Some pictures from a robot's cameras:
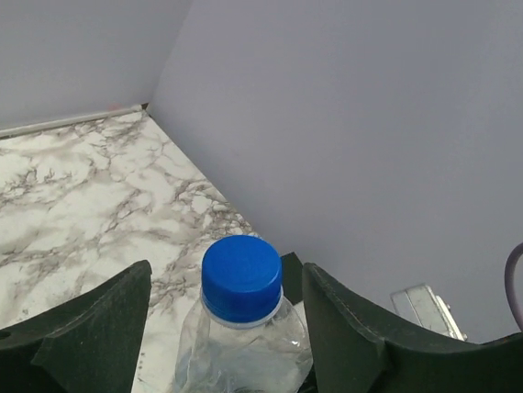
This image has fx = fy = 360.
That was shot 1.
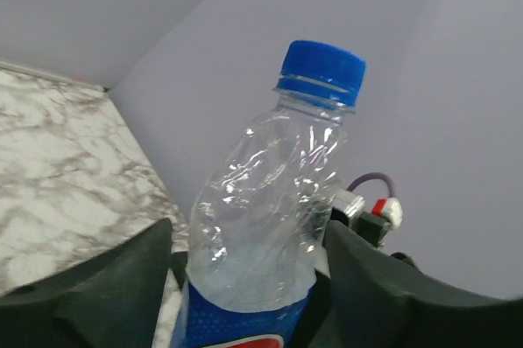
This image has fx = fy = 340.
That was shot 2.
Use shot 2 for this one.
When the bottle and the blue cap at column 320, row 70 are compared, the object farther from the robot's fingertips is the blue cap.
